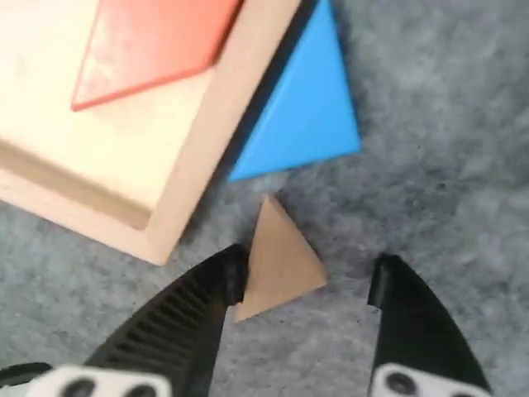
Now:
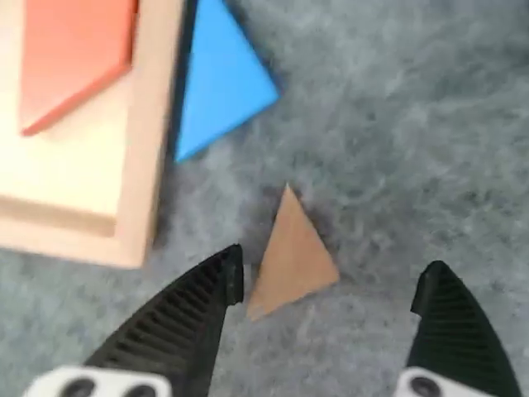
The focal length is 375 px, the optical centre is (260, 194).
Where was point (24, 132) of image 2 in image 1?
[76, 107]
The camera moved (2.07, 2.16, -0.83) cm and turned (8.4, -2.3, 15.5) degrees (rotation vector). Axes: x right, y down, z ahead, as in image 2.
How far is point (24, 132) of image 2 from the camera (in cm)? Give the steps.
Match in image 1: (76, 107)
Lens distortion: small
Without the rotation = (76, 107) rotated by (-8.4, 2.3, -15.5) degrees = (88, 212)
Parallax in y = 212 - 132 = 80 px
Pixels from centre = 212 - 194 = 18 px
Depth = (focal length × move down - pixels from centre × move ahead) / parallax = (375 × 2.16 - 18 × (-0.83)) / 80 = (810 - (-14.94)) / 80 = 824.94 / 80 = 10.3 cm
